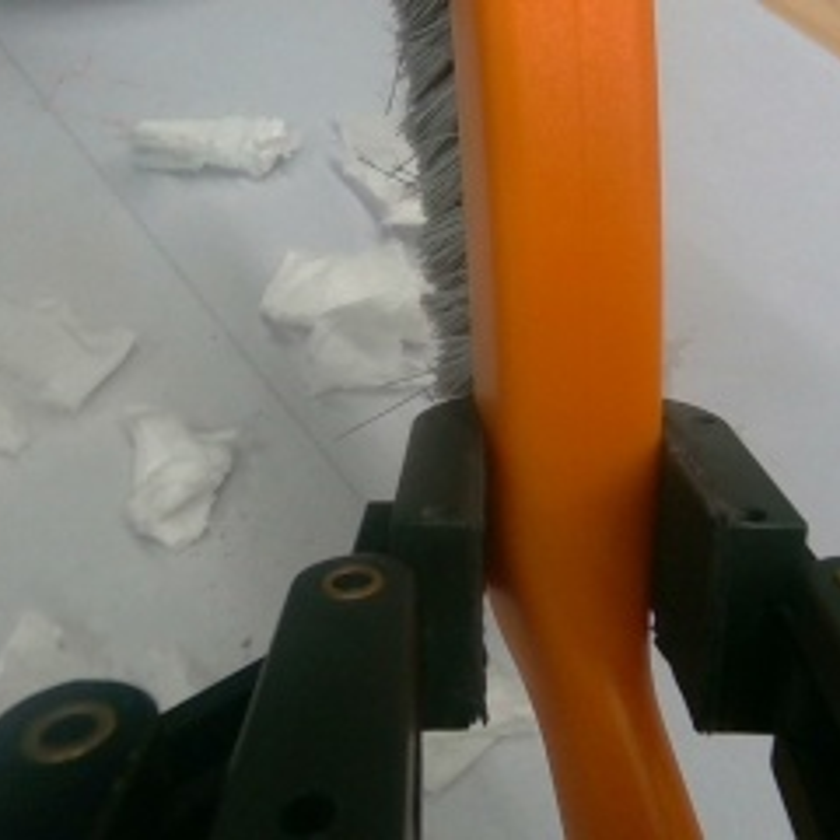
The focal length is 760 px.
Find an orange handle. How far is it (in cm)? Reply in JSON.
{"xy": [554, 61], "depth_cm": 8.3}
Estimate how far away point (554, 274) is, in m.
0.087
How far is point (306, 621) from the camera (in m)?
0.065
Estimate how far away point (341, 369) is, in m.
0.236
